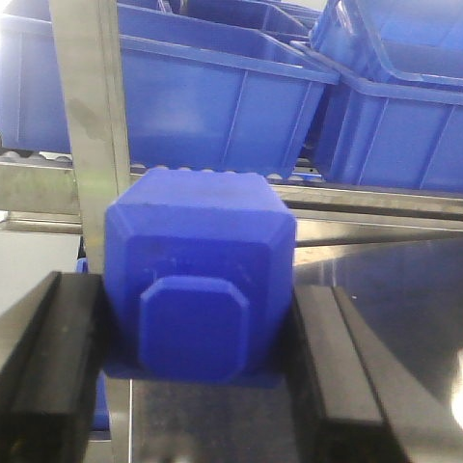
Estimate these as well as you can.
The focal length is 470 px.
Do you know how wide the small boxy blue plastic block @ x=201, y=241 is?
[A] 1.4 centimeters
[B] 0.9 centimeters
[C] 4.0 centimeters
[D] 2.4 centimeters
[C] 4.0 centimeters
